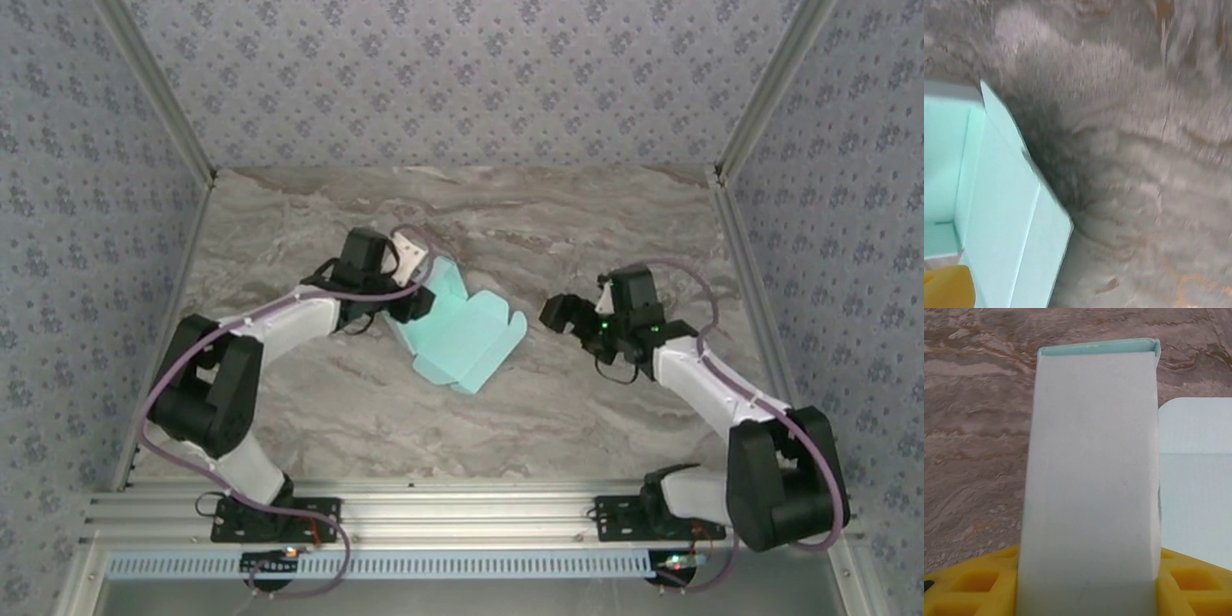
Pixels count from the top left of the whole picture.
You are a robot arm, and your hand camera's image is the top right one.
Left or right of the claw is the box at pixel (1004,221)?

That's left.

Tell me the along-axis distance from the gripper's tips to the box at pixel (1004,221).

0.115 meters more.

